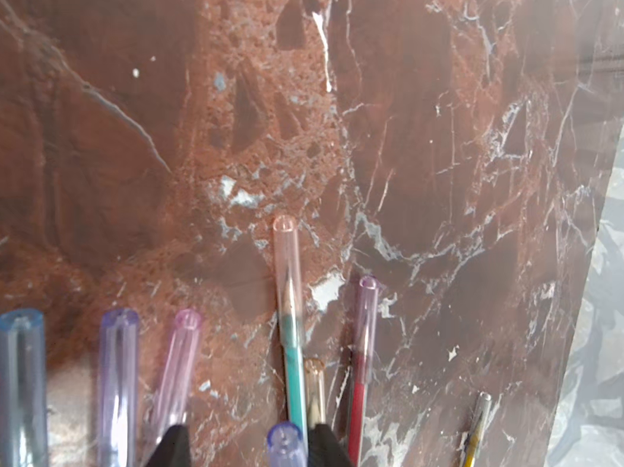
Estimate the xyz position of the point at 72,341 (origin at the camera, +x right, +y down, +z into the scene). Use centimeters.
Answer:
(-6.2, 2.6, 9.6)

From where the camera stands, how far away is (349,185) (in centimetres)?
17.6

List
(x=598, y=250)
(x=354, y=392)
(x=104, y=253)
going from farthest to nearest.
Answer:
(x=598, y=250) → (x=354, y=392) → (x=104, y=253)

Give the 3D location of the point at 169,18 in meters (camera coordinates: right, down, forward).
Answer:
(-0.039, -0.055, 0.102)

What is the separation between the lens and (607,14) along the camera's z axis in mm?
459

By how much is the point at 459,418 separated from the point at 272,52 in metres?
0.298

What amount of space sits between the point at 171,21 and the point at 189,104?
0.021 meters

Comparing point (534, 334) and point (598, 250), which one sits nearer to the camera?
point (534, 334)

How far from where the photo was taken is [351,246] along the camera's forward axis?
18.5cm

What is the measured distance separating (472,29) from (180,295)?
0.215 metres

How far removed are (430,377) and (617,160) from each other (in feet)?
1.930

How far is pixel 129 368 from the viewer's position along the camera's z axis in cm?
10.7

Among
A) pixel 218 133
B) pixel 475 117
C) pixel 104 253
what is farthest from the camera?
pixel 475 117

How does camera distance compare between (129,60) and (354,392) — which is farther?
(354,392)

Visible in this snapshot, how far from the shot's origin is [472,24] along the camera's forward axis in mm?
237

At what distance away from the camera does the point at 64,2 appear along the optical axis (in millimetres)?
82

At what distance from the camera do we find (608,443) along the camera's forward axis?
25.02 inches

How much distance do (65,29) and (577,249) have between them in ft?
1.966

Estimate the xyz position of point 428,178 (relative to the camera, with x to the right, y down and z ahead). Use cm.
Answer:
(6.1, -2.8, 22.9)

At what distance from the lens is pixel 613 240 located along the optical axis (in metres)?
0.670

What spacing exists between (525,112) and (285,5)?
252 millimetres

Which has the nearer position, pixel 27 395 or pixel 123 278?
pixel 27 395

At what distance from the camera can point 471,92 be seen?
25.1 cm
